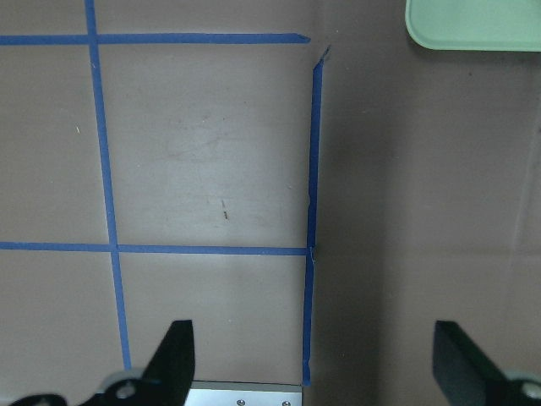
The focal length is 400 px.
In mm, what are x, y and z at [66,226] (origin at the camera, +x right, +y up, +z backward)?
(-258, -29, -482)

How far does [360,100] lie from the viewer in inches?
16.88

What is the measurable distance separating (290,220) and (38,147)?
0.30 m

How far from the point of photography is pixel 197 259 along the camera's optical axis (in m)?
0.49

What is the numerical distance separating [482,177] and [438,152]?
59 millimetres

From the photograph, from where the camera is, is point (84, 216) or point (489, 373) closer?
point (489, 373)

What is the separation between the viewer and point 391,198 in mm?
458

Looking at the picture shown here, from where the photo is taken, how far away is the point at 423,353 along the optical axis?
0.51 meters

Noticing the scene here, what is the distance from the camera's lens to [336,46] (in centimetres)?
41.4

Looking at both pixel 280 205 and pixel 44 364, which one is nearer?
pixel 280 205

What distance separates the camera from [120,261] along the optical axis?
0.49 m

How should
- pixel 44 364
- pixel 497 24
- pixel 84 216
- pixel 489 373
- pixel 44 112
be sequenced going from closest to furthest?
pixel 489 373 < pixel 497 24 < pixel 44 112 < pixel 84 216 < pixel 44 364

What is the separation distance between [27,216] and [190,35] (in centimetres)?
29.4

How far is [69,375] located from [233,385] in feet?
0.75

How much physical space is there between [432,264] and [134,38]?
1.396 feet

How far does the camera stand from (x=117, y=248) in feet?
1.60

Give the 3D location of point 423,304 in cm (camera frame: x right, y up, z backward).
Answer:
(18.3, -12.8, -49.5)

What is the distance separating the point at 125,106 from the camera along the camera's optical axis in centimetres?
43.9

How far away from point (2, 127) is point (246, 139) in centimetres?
28.0

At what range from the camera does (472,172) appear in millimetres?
446

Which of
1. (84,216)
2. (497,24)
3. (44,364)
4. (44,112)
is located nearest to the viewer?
(497,24)

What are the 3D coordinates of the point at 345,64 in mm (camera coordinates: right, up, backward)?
(72, 146, -419)

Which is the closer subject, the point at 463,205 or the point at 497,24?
the point at 497,24
